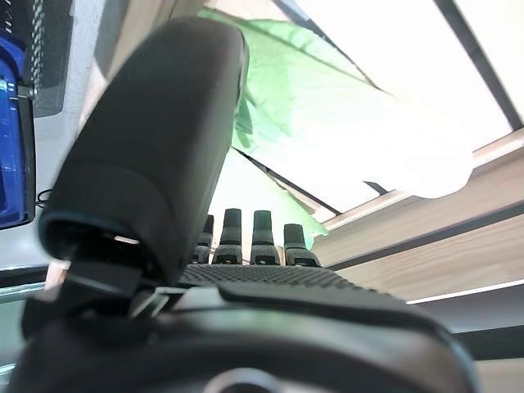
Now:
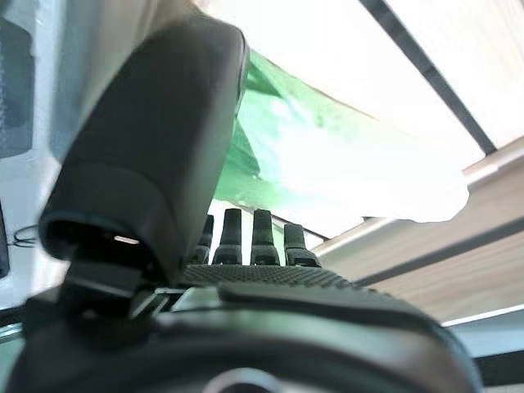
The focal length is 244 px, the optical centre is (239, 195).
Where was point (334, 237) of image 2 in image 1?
[346, 211]
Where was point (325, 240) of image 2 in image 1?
[337, 214]
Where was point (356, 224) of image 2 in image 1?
[370, 198]
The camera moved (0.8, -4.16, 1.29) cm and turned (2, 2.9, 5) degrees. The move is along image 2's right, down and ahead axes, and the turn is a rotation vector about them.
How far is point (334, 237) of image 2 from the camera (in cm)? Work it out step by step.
In image 1: (346, 211)
Lens distortion: small
With the camera's turn undone = (346, 211) rotated by (-2, -2.9, -5) degrees = (333, 210)
Shift in y = 210 - 237 = -27 px
Pixels from centre = 210 - 195 = 15 px
Depth = (focal length * move down - pixels from centre * move ahead) / shift = (244 * (-4.16) - 15 * 1.29) / (-27) = (-1015.04 - 19.35) / (-27) = -1034.39 / (-27) = 38.3 cm
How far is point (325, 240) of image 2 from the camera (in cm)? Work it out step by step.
In image 1: (337, 214)
Lens distortion: small
With the camera's turn undone = (337, 214) rotated by (-2, -2.9, -5) degrees = (325, 214)
Shift in y = 214 - 240 = -26 px
Pixels from centre = 214 - 195 = 19 px
Depth = (focal length * move down - pixels from centre * move ahead) / shift = (244 * (-4.16) - 19 * 1.29) / (-26) = (-1015.04 - 24.51) / (-26) = -1039.55 / (-26) = 40.0 cm
